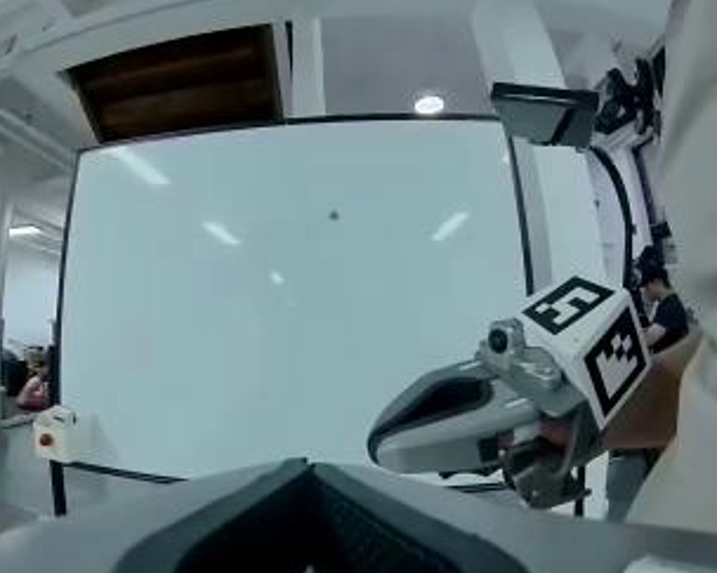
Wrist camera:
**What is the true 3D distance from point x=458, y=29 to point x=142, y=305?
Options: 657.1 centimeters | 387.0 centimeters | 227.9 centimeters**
227.9 centimeters

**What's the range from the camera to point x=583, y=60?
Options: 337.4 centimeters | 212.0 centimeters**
212.0 centimeters

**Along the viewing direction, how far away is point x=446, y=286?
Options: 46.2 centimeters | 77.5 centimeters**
77.5 centimeters

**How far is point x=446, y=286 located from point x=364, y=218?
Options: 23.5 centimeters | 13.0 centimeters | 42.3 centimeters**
23.5 centimeters

